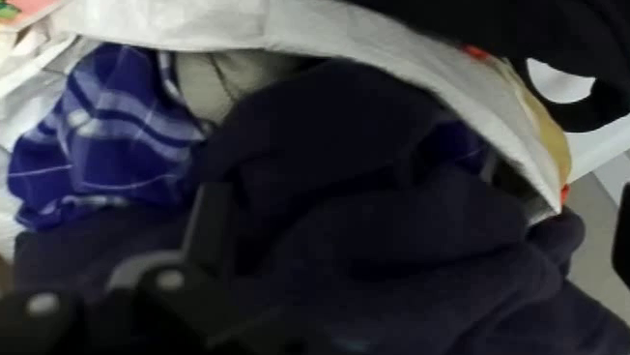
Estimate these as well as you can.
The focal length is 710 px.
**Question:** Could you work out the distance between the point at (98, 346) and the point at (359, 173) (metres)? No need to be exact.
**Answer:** 0.22 m.

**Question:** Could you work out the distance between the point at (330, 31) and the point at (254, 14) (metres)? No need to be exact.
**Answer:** 0.03 m.

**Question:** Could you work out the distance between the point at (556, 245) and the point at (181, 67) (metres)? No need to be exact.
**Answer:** 0.22 m.

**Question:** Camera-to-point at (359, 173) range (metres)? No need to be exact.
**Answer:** 0.32 m.

